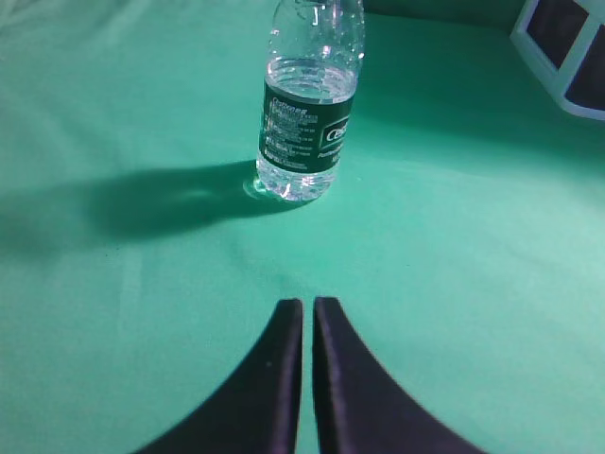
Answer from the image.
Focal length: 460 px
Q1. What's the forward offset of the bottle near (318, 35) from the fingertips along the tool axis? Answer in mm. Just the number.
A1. 183

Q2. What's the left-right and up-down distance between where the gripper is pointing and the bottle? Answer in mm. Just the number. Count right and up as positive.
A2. +5, +71

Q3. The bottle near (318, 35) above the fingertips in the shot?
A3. yes

